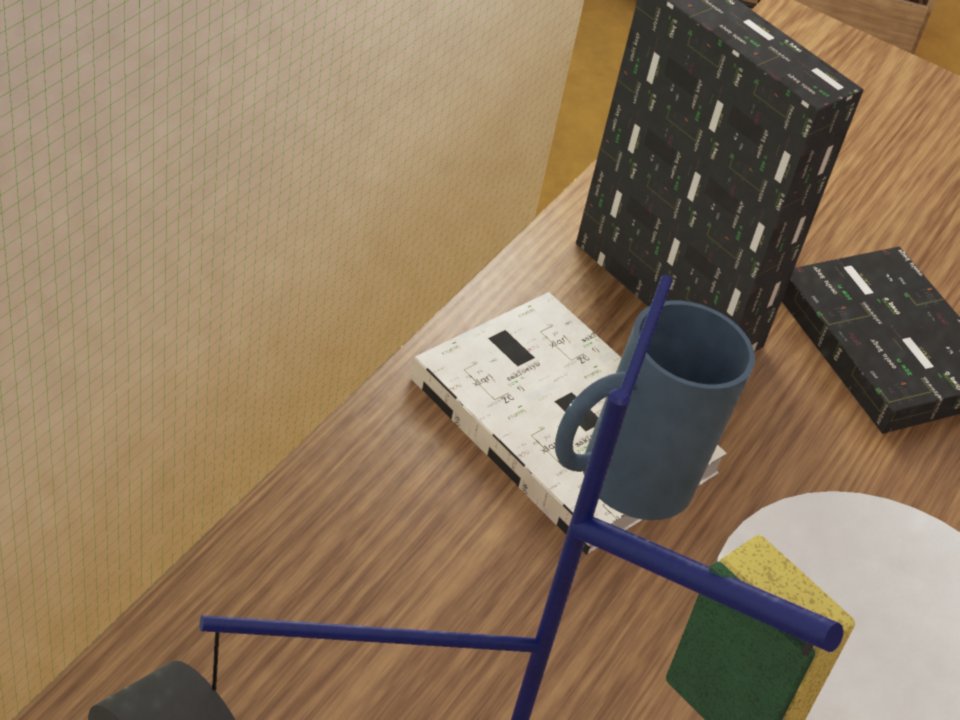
the mug at <666, 410> observed depth: 82.7 cm
estimated depth of the sponge at <751, 651>: 72.1 cm
the point at <157, 673> depth value: 84.7 cm
